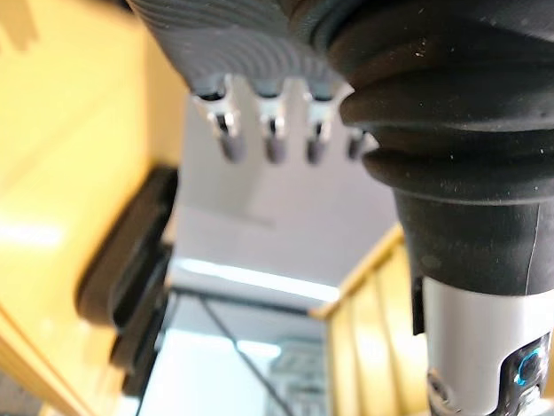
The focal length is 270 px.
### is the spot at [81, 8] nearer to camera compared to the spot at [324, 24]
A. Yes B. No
B

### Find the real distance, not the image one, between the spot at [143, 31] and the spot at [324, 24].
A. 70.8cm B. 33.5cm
B

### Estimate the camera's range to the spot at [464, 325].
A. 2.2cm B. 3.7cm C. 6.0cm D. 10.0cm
C

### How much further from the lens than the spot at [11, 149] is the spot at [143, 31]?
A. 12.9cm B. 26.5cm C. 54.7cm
A

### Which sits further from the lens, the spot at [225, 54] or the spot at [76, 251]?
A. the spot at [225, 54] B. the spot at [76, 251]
B

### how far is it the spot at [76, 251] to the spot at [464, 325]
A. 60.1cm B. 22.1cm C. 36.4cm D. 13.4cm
C

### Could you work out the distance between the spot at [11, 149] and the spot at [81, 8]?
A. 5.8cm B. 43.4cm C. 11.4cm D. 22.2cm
C

